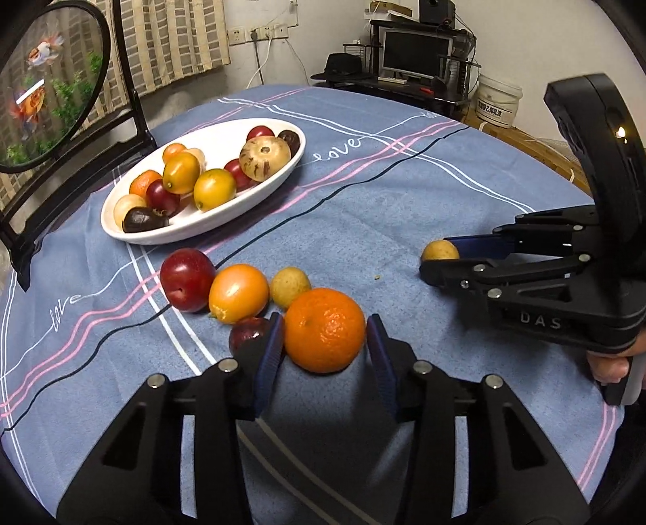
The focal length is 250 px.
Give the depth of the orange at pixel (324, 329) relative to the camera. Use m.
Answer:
roughly 0.112 meters
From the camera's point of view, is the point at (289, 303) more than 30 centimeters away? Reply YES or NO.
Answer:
NO
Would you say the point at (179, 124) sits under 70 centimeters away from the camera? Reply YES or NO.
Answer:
YES
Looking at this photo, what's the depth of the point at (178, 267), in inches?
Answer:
roughly 5.3 inches
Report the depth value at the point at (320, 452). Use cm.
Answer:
roughly 9.6 centimeters
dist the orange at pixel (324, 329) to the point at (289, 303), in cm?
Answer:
roughly 3.6 centimeters
